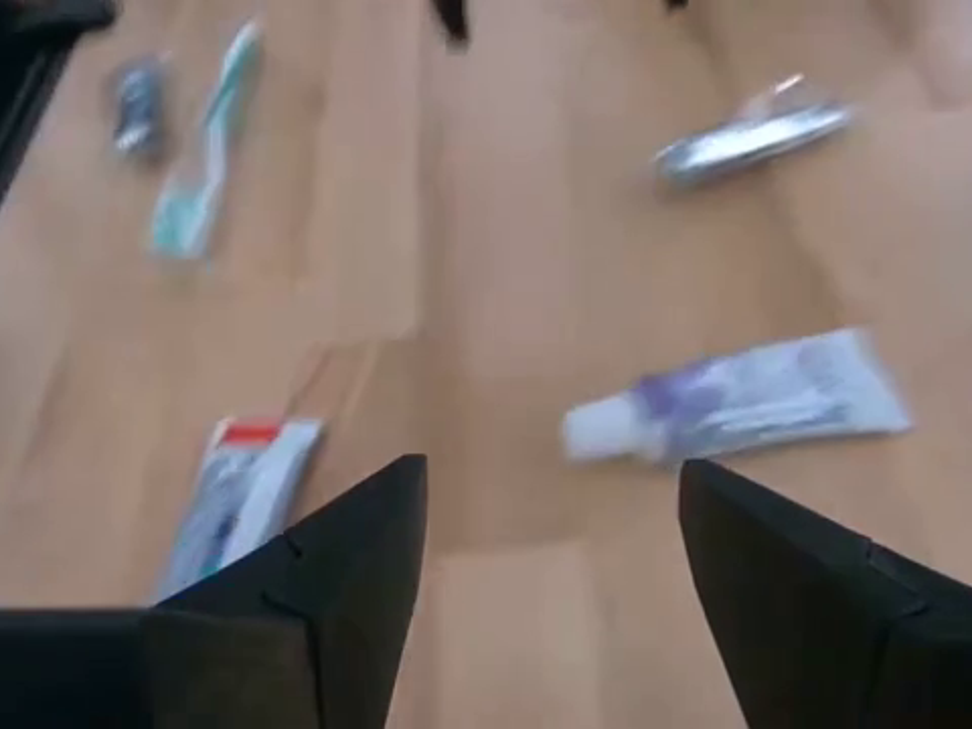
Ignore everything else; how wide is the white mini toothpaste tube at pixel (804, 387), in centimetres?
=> Approximately 2.8 cm.
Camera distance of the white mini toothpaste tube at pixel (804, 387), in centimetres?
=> Approximately 19.1 cm.
